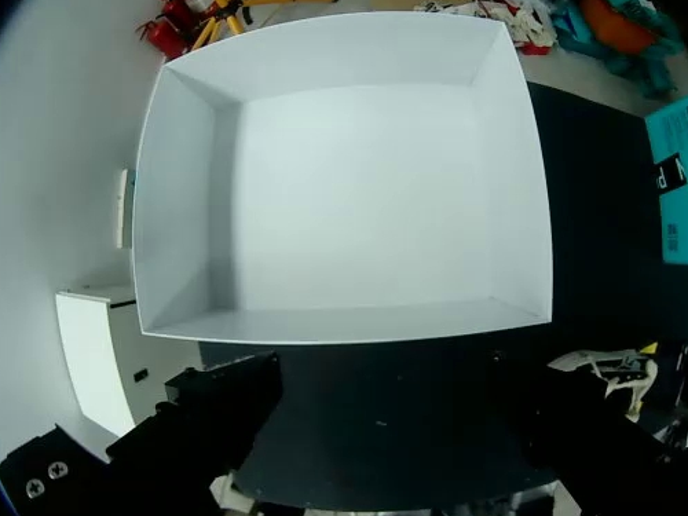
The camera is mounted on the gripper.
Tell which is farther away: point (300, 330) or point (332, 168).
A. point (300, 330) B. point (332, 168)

B. point (332, 168)

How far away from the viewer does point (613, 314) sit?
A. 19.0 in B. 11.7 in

B. 11.7 in

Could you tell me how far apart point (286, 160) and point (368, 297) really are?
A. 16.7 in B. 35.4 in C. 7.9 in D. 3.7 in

C. 7.9 in

